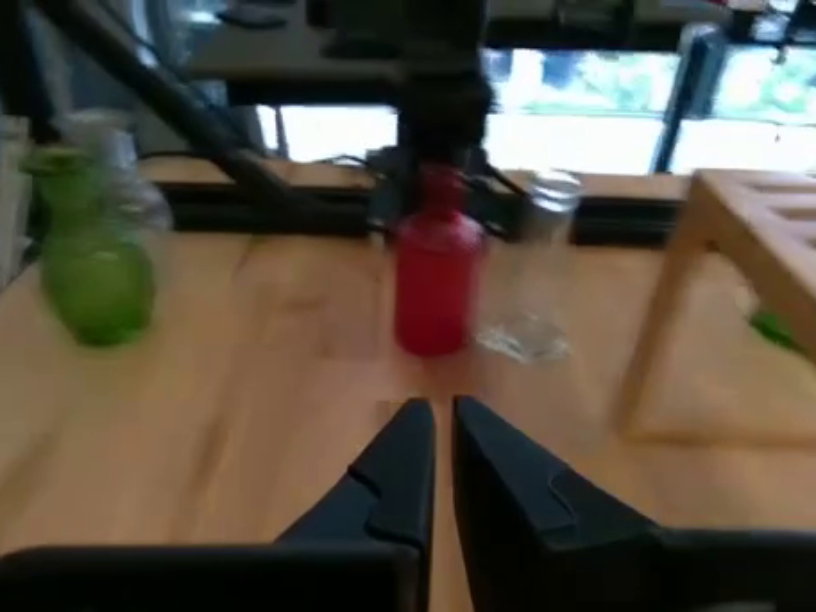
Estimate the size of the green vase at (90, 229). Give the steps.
Real size ≈ 13.6 cm
Edges: (79, 152), (107, 345)
Size in pixels = √((107 - 79)² + (345 - 152)²) = 195 px
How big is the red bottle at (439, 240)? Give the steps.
Real size ≈ 13.3 cm
Edges: (436, 355), (441, 165)
Size in pixels = √((441 - 436)² + (355 - 165)²) = 190 px
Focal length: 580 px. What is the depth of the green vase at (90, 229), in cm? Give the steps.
Distance from the camera = focal length × real size / size in pixels = 580 × 13.6 / 195 = 40.5 cm
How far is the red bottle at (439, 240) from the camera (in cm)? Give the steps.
Distance from the camera = focal length × real size / size in pixels = 580 × 13.3 / 190 = 40.6 cm
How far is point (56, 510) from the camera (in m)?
0.312
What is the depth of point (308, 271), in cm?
51.5
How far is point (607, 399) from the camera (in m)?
0.387
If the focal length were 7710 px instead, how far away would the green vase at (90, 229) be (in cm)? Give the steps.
Distance from the camera = focal length × real size / size in pixels = 7710 × 13.6 / 195 = 537.7 cm
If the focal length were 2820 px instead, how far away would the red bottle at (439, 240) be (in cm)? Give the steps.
Distance from the camera = focal length × real size / size in pixels = 2820 × 13.3 / 190 = 197.4 cm
